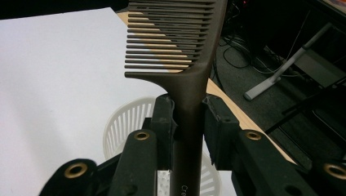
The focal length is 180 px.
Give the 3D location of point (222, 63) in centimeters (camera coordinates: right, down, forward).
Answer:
(42.5, -29.4, 151.6)

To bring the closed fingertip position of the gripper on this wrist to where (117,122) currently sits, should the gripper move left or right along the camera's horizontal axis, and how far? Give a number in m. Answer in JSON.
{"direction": "left", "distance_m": 0.074}

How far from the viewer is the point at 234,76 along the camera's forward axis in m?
1.452

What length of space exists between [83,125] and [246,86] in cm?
135.8

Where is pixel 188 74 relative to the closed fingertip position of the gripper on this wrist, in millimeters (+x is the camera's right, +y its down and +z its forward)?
(-2, -16, -37)

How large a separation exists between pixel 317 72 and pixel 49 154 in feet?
5.091

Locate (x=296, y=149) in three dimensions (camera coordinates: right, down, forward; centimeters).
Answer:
(80.8, 33.6, 115.4)

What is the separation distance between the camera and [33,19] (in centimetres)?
38.1

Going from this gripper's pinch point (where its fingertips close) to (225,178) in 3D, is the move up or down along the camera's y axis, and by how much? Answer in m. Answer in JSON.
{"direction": "down", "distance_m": 0.120}

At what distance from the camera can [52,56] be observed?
33.6 centimetres

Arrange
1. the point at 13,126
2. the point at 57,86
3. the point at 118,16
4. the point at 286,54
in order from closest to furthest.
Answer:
the point at 13,126, the point at 57,86, the point at 118,16, the point at 286,54

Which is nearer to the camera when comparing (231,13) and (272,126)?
(272,126)

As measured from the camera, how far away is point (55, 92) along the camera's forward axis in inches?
11.62

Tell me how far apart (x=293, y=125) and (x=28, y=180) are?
1.497m

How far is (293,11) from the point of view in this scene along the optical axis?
3.902 feet

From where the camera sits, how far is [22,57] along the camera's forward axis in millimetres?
319

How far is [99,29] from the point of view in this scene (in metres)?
0.415

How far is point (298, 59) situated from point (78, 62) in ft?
4.739

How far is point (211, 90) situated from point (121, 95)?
20.6 cm

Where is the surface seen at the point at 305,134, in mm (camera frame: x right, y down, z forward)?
(941, 259, 1246)

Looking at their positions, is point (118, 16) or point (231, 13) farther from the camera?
point (231, 13)

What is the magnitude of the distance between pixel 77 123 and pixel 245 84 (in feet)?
4.504

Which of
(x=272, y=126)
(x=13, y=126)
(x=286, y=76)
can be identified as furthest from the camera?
(x=286, y=76)

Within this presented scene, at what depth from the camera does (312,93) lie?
5.139ft

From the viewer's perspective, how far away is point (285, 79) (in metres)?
1.593

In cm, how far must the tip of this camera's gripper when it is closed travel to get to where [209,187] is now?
12.5

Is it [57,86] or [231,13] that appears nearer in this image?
[57,86]
